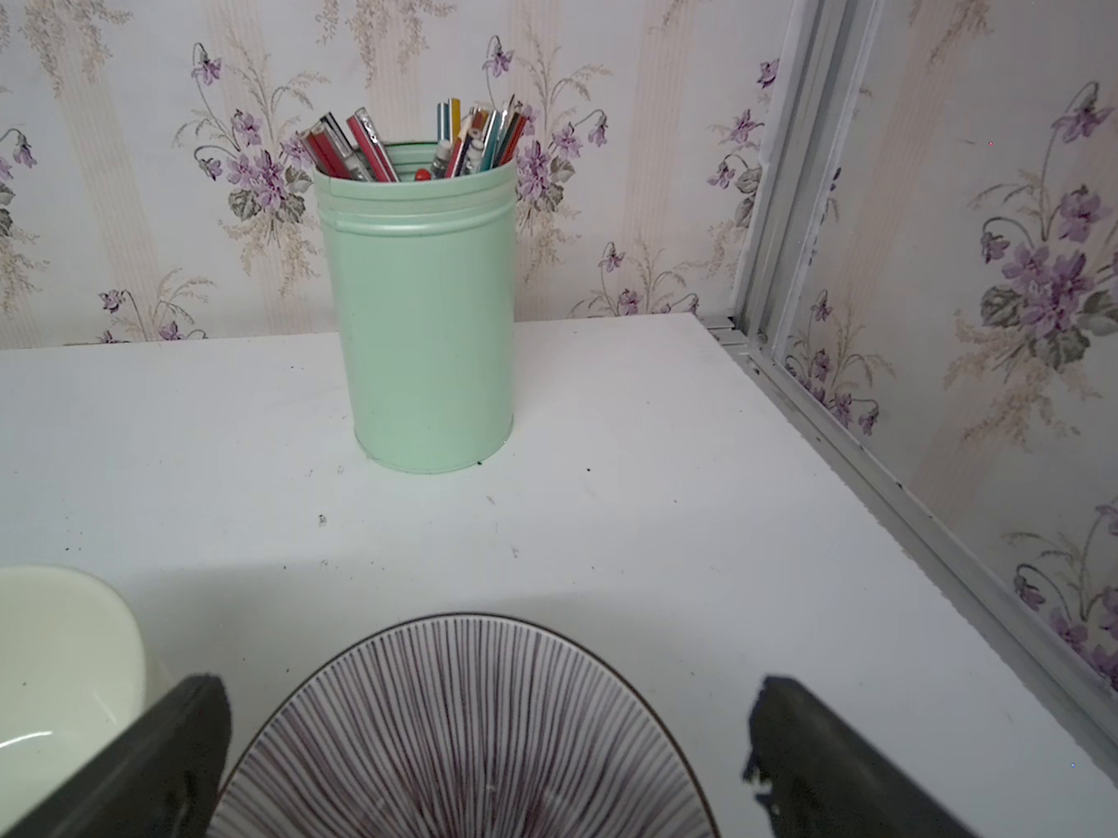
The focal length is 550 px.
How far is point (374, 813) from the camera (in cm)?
15.6
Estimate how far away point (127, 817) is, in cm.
7.1
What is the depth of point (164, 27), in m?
0.396
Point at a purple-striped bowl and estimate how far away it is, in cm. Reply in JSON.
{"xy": [453, 754], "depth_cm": 16.5}
